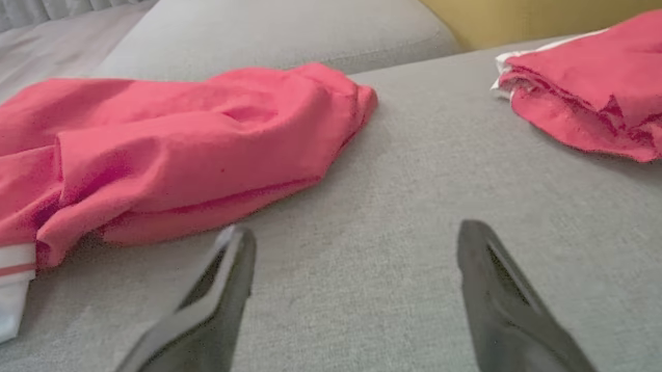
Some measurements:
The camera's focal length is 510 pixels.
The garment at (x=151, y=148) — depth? Roughly 24.5 centimeters.
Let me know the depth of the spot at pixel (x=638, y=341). Roughly 19.1 centimeters.
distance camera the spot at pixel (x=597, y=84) Roughly 28.9 centimeters.
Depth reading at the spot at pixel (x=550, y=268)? Roughly 22.5 centimeters.
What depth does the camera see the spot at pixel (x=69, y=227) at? Roughly 23.9 centimeters.
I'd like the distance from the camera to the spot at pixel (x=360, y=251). Roughly 25.2 centimeters.
